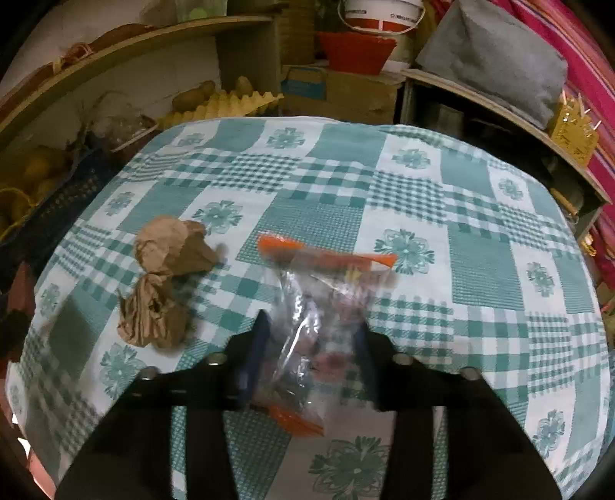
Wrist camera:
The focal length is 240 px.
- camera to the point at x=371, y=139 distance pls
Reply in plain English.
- Looking through the camera, the point at x=371, y=139 is about 26.9 cm away.
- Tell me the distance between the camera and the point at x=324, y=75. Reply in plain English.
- From where the picture was taken, the point at x=324, y=75 is about 50.6 cm away.
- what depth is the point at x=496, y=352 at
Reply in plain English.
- The z-distance from the camera to the point at x=496, y=352 is 11.4 cm.
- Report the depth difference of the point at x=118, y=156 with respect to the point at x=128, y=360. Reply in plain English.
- The extra depth of the point at x=118, y=156 over the point at x=128, y=360 is 22.6 cm.
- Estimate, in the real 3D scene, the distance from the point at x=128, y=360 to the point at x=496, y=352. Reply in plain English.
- The distance from the point at x=128, y=360 to the point at x=496, y=352 is 25.4 cm.
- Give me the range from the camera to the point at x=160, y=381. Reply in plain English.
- The estimated depth of the point at x=160, y=381 from the camera is 6.1 cm.
